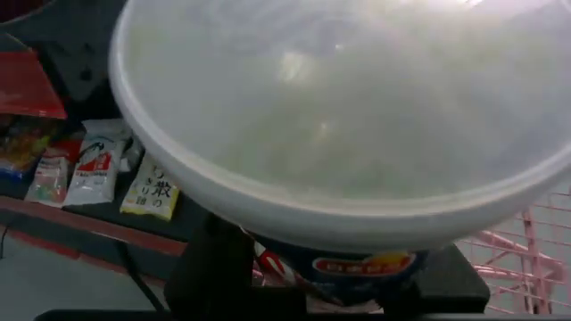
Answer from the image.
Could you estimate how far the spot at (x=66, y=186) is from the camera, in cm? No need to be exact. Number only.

69

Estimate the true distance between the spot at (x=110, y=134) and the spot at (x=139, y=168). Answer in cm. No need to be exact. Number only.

14

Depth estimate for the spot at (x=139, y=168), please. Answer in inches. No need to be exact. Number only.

25

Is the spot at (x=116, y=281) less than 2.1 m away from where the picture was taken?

Yes.

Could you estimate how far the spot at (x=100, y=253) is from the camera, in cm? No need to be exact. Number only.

105

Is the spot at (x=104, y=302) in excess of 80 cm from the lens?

Yes.

